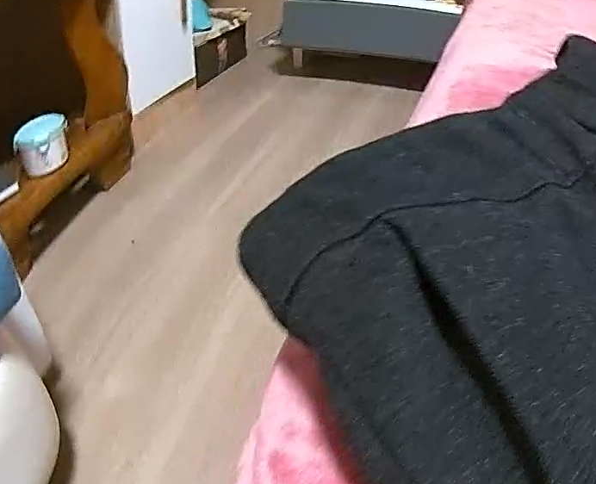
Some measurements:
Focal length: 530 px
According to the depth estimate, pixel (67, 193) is 4.0 feet from the camera.
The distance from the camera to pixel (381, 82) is 5.3 feet.
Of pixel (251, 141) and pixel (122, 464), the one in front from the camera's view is pixel (122, 464).
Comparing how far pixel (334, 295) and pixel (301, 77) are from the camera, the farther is pixel (301, 77).
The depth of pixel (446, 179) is 0.7 feet.
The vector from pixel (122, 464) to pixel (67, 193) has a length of 2.5 feet.
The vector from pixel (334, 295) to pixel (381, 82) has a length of 5.1 feet.
